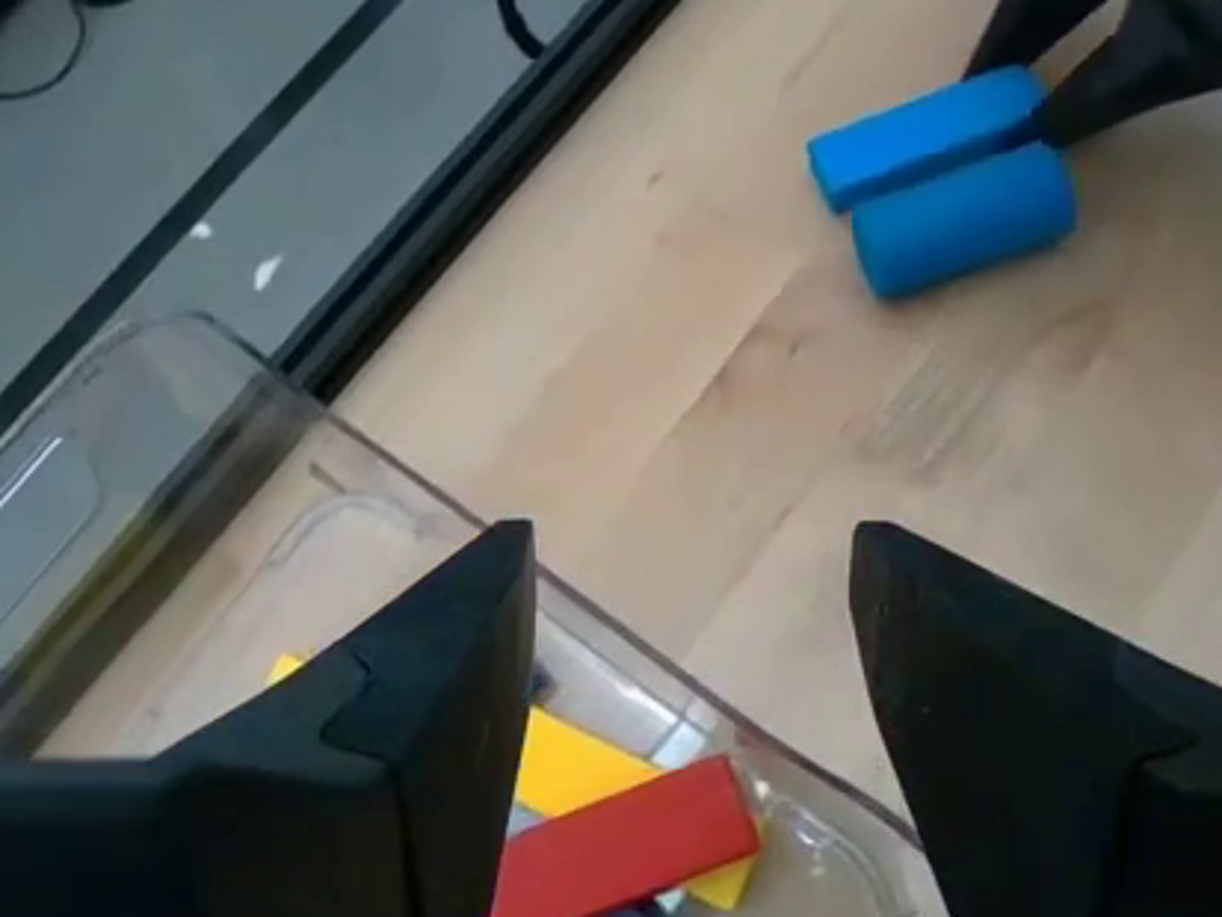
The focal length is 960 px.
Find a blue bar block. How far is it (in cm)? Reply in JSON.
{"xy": [942, 131], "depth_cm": 31.6}
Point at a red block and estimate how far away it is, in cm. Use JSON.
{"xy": [613, 850], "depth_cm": 23.7}
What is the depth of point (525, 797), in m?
0.261
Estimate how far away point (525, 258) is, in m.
0.357
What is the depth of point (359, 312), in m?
0.343
